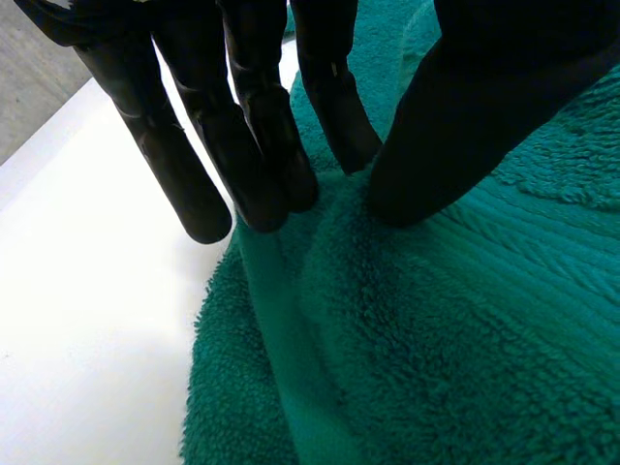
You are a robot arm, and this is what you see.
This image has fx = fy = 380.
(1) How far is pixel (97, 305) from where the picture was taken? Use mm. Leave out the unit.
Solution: 196
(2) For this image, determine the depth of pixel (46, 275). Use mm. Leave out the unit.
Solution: 240
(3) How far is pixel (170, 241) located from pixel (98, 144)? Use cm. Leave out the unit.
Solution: 20.1
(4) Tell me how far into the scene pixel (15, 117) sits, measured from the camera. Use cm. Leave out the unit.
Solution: 49.7
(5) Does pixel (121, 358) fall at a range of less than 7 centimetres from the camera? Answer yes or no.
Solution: No
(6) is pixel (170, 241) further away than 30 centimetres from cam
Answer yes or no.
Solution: No
